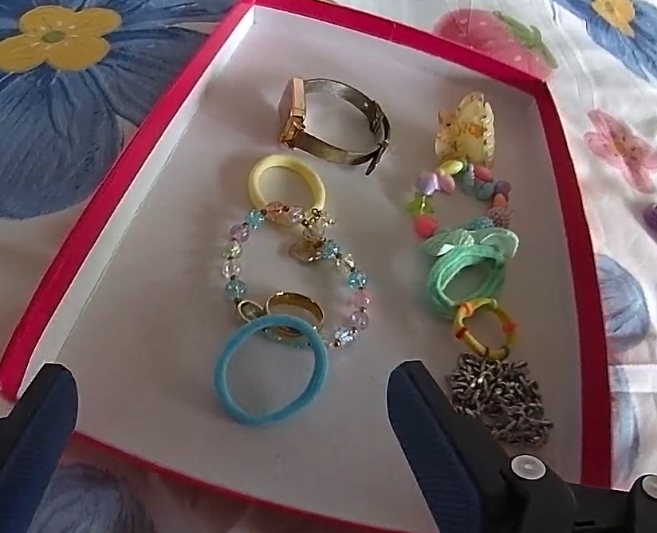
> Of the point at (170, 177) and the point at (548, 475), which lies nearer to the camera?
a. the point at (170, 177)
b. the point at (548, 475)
b.
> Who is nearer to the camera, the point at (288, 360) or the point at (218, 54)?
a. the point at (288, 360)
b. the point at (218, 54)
a.
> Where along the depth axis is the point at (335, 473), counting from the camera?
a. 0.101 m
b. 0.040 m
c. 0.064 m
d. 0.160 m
d.
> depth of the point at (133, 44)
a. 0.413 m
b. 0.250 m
b.
